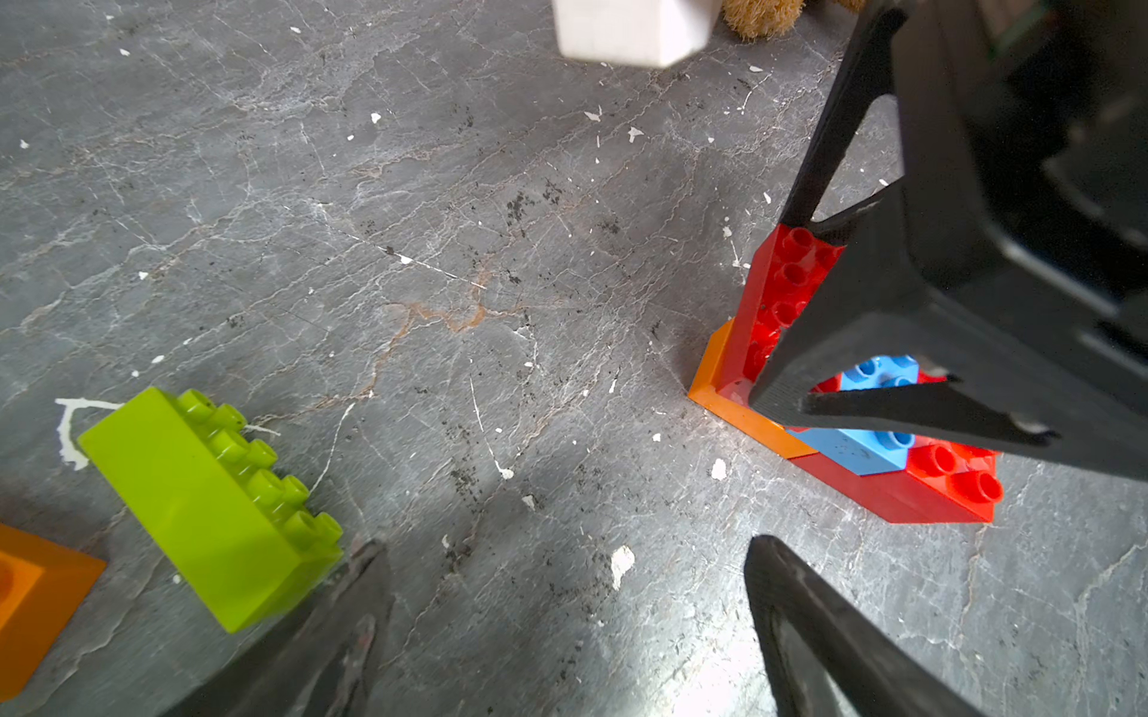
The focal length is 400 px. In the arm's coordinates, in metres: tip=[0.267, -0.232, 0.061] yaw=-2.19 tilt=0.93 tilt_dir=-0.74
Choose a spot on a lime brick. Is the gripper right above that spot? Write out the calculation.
Lime brick: pixel (210, 503)
Going straight down, the gripper lands at: (551, 563)
Offset right in the image ≈ -0.093 m
Offset up in the image ≈ 0.015 m
Image right, in the arm's axes = (cos(yaw), sin(yaw)) = (cos(-2.19), sin(-2.19)) = (-0.580, -0.814)
Image up, in the arm's axes = (-sin(yaw), cos(yaw)) = (0.814, -0.580)
Move = offset right × image right + offset up × image up = -0.093 × (-0.580, -0.814) + 0.015 × (0.814, -0.580) = (0.066, 0.067) m
New position = tip + move = (0.267, -0.232) + (0.066, 0.067) = (0.333, -0.165) m
Length of the move = √(0.066² + 0.067²) = 0.094 m
Lined up (within 0.02 m)? 0.094 ≥ 0.02, so no
